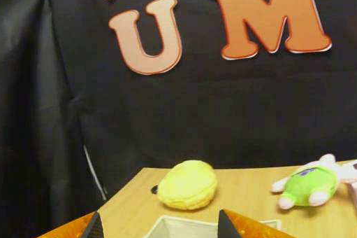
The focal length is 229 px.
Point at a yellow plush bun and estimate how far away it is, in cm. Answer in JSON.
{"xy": [186, 185], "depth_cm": 52.4}
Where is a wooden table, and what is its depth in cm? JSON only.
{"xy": [251, 194], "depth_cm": 54.2}
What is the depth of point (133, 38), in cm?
80.3
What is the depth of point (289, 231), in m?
0.367
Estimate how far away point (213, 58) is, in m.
0.701
